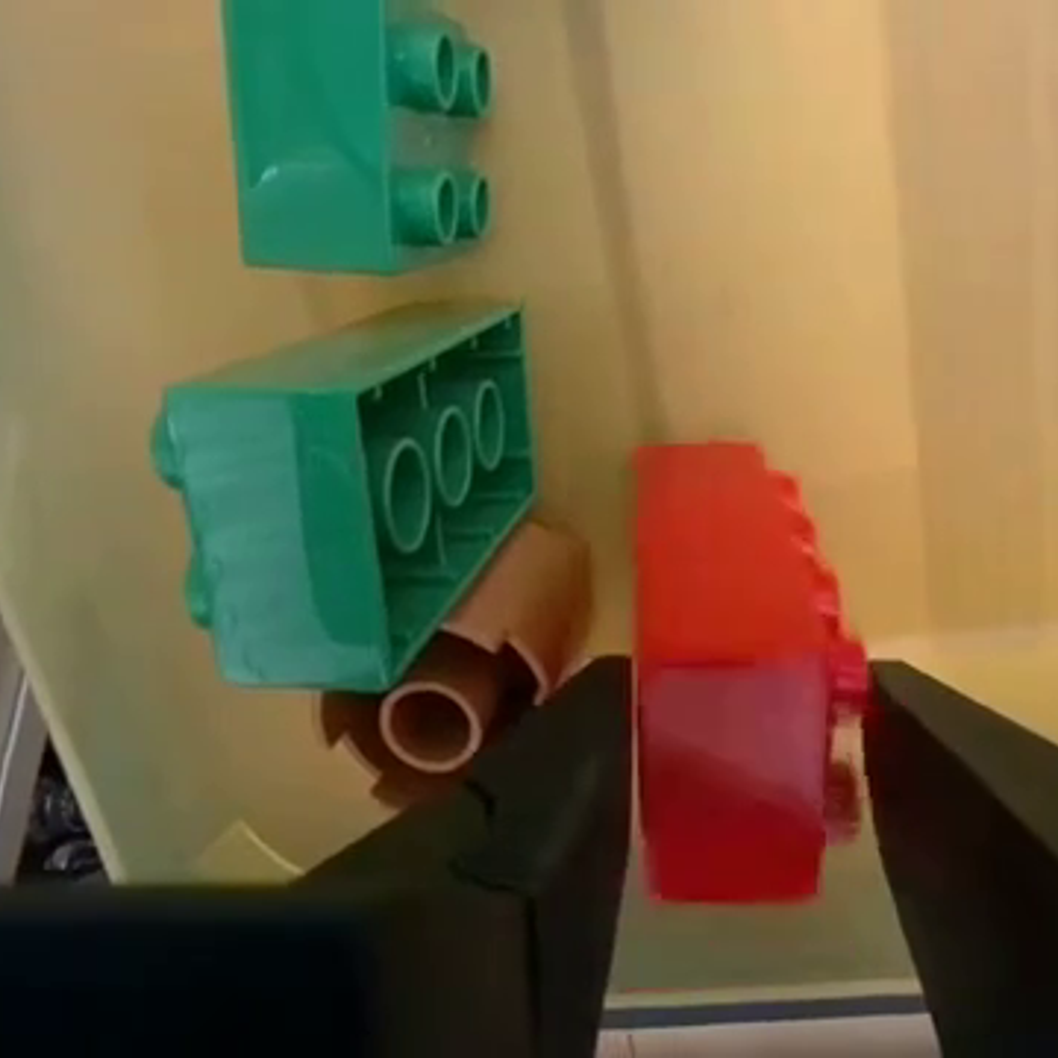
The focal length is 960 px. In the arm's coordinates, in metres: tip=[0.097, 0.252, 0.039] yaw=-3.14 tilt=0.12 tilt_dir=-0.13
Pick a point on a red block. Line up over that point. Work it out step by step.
Red block: pixel (739, 615)
Going straight down, the gripper lands at: (755, 694)
Offset right in the picture ≈ -0.001 m
Offset up in the picture ≈ 0.014 m
Picture right, in the arm's axes = (cos(yaw), sin(yaw)) = (cos(-3.14), sin(-3.14)) = (-1.000, -0.002)
Picture up, in the arm's axes = (-sin(yaw), cos(yaw)) = (0.002, -1.000)
Move = offset right * picture right + offset up * picture up = -0.001 * (-1.000, -0.002) + 0.014 * (0.002, -1.000) = (0.001, -0.014) m
Goal = tip + move = (0.097, 0.252) + (0.001, -0.014) = (0.098, 0.238) m
Distance to move = sqrt(0.001^2 + (-0.014)^2) = 0.014 m
Lined up to begin with (within 0.02 m)? 0.014 < 0.02, so yes
